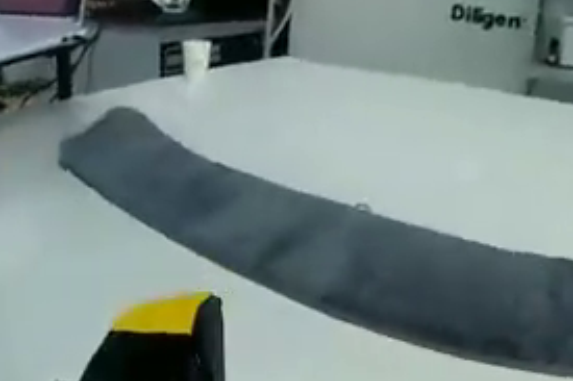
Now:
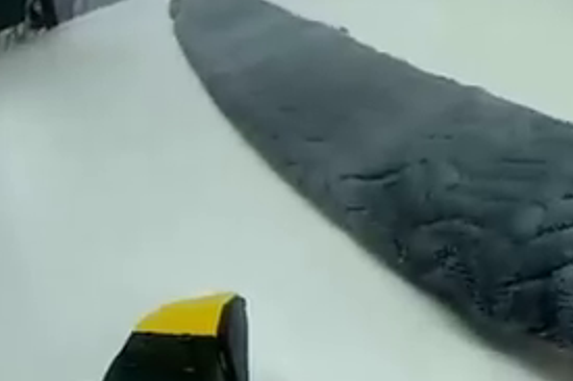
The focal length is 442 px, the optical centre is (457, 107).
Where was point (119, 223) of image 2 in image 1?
[318, 376]
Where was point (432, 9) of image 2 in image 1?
[475, 160]
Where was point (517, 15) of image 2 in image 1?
[549, 172]
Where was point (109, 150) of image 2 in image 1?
[250, 296]
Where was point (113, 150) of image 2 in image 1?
[255, 296]
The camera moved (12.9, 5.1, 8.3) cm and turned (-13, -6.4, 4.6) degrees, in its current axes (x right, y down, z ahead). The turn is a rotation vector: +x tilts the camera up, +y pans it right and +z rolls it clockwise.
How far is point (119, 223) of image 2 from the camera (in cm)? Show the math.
Match in image 1: (318, 376)
Lens distortion: too large to triangulate
Depth ≈ 17.2 cm
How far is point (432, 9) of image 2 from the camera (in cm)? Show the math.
Match in image 1: (475, 160)
Lens distortion: small
Without the rotation = (475, 160) rotated by (13, 6.4, -4.6) degrees = (525, 56)
Parallax in x = 525 - 432 = 93 px
Pixels from centre = 525 - 457 = 68 px
Depth = (focal length · move right - pixels from centre · move ahead) / parallax = (442 · 12.9 - 68 · 8.3) / 93 = (5701.8 - 564.4) / 93 = 5137.4 / 93 = 55.2 cm
